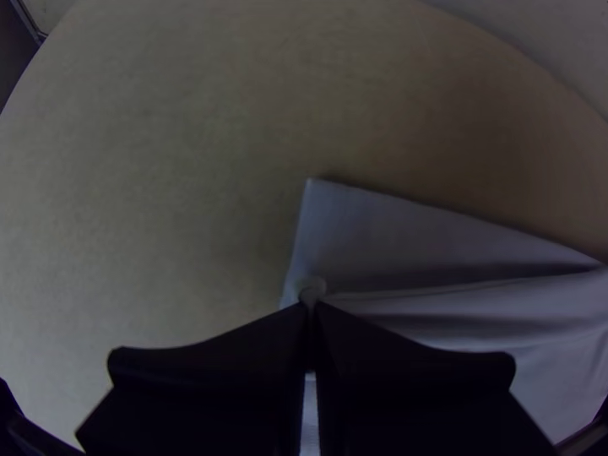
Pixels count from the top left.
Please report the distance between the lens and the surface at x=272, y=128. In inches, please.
6.2 inches
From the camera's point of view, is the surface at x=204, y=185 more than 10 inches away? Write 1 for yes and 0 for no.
0
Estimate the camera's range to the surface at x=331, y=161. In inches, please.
6.2 inches
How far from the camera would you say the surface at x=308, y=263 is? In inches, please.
5.5 inches
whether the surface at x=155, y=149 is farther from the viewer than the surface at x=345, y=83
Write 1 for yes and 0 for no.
0
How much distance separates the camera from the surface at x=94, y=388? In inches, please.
4.5 inches
